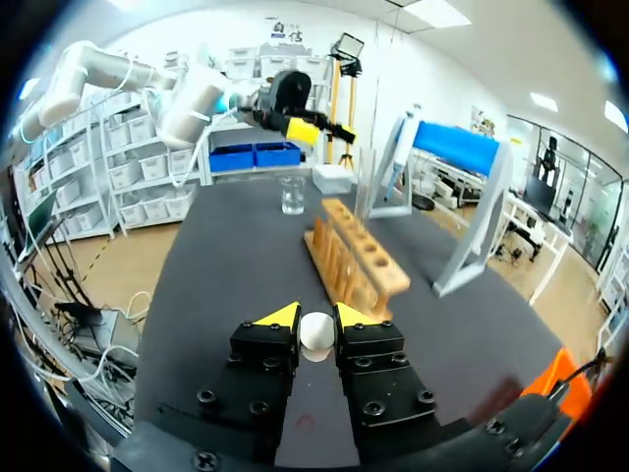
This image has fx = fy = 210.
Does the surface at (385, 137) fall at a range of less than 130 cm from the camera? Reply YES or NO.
NO
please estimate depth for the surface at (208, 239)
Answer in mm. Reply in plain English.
The distance between the lens and the surface at (208, 239) is 412 mm.
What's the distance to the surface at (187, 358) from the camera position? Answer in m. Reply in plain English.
From where the picture was taken, the surface at (187, 358) is about 0.186 m away.
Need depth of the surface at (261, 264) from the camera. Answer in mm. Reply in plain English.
In this image, the depth of the surface at (261, 264) is roughly 361 mm.
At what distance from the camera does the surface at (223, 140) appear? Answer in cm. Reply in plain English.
The camera is separated from the surface at (223, 140) by 203.2 cm.
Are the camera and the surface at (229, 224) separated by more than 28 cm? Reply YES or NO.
YES
